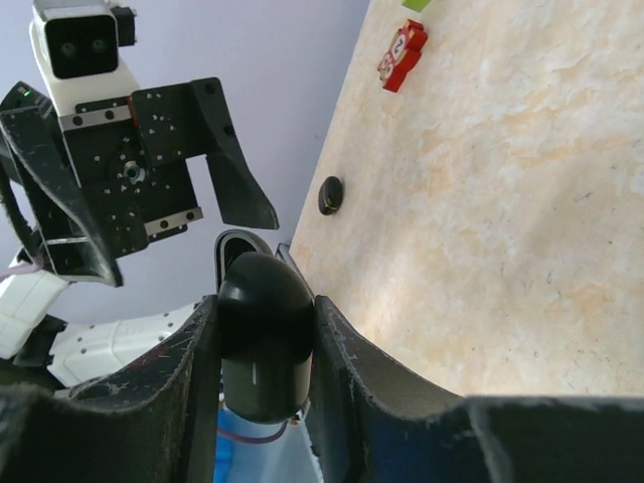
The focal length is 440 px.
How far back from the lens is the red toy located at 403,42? About 50.1 centimetres.
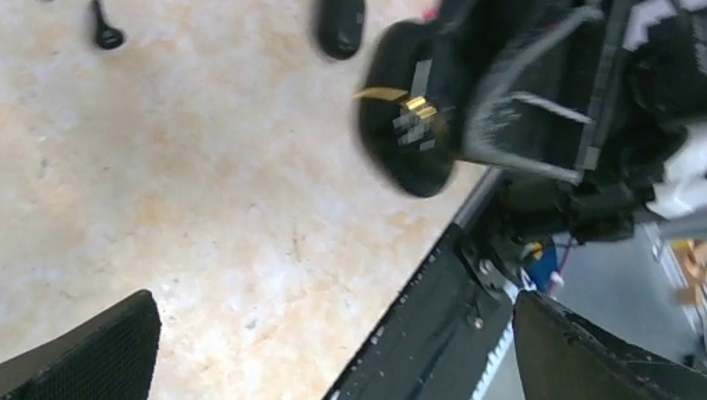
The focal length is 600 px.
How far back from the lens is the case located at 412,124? About 16.3 centimetres.
